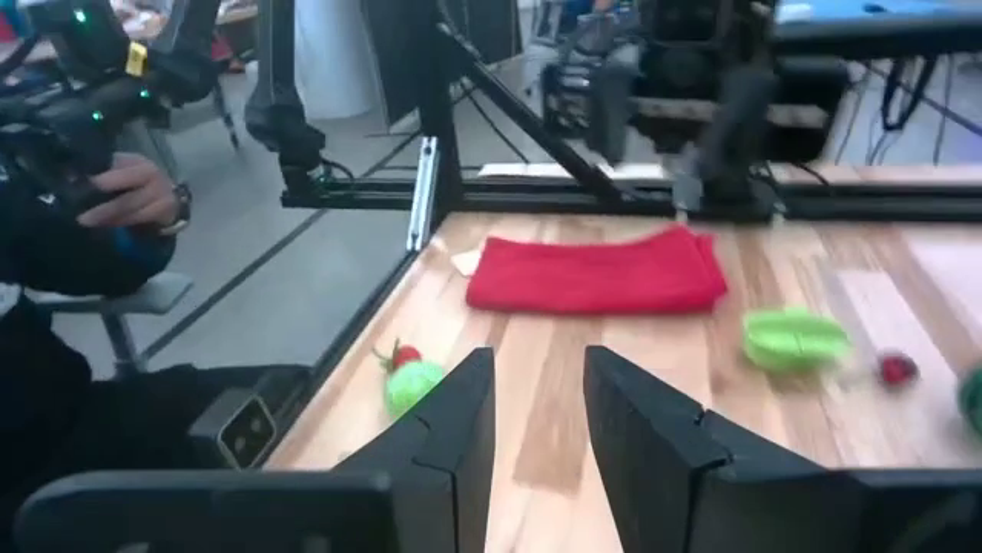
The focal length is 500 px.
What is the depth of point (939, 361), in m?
0.386
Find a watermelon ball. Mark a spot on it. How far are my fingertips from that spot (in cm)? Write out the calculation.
Where the fingertips would meet: at (542, 365), depth ≈ 10.9 cm
Watermelon ball: at (410, 383), depth ≈ 37.0 cm
Forward = object depth - fingertip depth = 37.0 - 10.9 = 26.1 cm
Right of the fingertips ≈ -7.2 cm
Down from the fingertips ≈ 5.8 cm
Distance = √(forward² + right² + down²) = √(26.1² + (-7.2)² + 5.8²) = 27.7 cm
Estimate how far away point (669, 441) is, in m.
0.065
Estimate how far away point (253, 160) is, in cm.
362.4
